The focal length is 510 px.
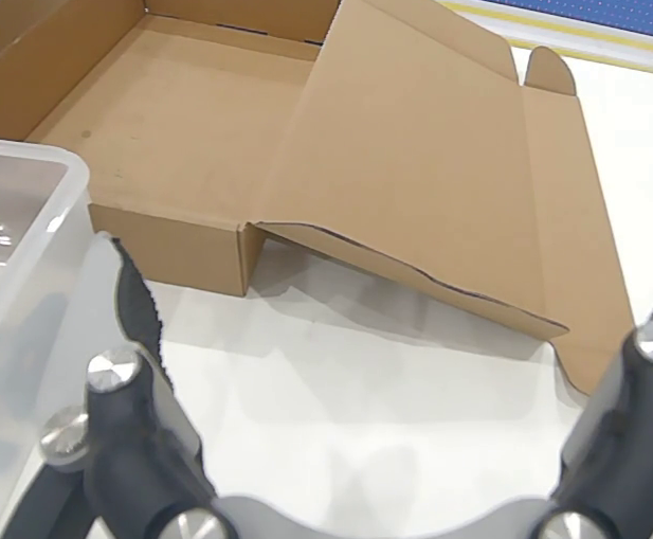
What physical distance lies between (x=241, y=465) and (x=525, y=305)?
0.178m

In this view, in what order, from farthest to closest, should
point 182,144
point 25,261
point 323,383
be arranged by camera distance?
point 182,144 → point 323,383 → point 25,261

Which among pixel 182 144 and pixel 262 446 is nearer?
pixel 262 446

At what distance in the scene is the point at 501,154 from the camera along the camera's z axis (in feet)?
1.304

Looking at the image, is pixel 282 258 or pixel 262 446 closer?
pixel 262 446

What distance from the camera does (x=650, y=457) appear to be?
0.221 feet

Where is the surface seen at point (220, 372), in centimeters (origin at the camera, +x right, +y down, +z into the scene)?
(-5.9, 5.7, 30.3)

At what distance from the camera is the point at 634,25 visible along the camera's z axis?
2.145 m

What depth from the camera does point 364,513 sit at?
0.862ft

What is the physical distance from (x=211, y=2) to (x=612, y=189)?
0.431 metres

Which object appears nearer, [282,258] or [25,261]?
[25,261]

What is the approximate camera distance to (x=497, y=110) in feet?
1.441

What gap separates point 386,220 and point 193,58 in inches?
11.88

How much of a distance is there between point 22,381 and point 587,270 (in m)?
0.348

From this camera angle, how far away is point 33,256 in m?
0.228

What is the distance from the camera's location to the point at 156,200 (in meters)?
0.376

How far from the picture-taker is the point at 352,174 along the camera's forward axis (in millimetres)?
317

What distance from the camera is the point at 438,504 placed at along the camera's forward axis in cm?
26.5

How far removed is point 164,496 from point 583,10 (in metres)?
2.726

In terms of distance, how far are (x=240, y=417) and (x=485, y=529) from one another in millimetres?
240

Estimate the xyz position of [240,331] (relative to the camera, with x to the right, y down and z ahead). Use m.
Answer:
(-0.050, 0.037, 0.319)

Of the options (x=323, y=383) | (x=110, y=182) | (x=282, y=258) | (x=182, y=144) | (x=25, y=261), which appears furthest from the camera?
(x=182, y=144)

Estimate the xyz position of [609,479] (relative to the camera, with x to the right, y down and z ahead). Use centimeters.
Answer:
(3.8, 2.9, 6.7)
